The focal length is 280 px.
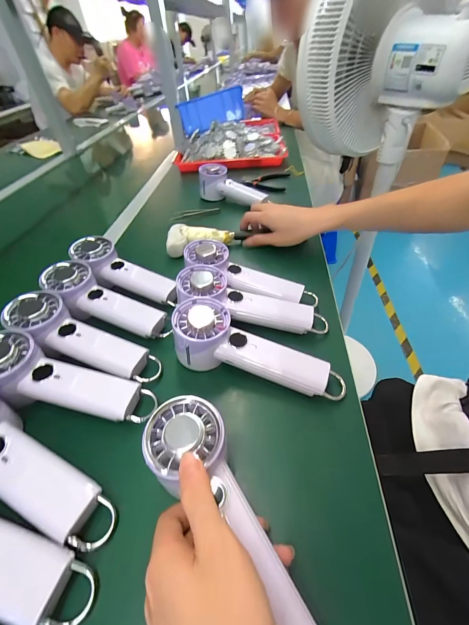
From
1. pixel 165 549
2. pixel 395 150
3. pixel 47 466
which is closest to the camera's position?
pixel 165 549

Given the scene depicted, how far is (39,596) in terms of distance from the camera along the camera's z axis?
0.613ft

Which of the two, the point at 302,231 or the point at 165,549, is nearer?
the point at 165,549

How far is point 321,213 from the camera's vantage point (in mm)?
437

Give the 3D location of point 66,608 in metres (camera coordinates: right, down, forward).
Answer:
(-0.115, 0.203, 0.192)

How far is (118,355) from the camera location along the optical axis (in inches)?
12.60

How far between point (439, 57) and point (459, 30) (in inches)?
1.92

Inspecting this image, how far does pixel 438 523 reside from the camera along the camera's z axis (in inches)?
11.31

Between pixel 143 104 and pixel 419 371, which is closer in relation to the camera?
pixel 419 371

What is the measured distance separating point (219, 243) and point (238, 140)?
22.83 inches

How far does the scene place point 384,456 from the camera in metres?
0.33

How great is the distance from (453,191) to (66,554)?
0.57m

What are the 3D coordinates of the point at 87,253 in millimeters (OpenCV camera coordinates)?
(-216, -87, 411)

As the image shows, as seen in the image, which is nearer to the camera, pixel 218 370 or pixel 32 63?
pixel 218 370

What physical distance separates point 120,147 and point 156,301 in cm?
210.6

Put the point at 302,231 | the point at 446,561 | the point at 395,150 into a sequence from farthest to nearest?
the point at 395,150 → the point at 302,231 → the point at 446,561

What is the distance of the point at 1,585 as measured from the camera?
18.9 cm

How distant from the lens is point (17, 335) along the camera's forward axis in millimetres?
303

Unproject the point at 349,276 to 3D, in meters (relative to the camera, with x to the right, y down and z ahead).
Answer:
(0.319, -0.099, 0.778)

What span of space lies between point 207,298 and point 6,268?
1.865 feet

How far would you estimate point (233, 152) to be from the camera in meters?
0.81

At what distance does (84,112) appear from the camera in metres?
1.99

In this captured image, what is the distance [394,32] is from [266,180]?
342 millimetres
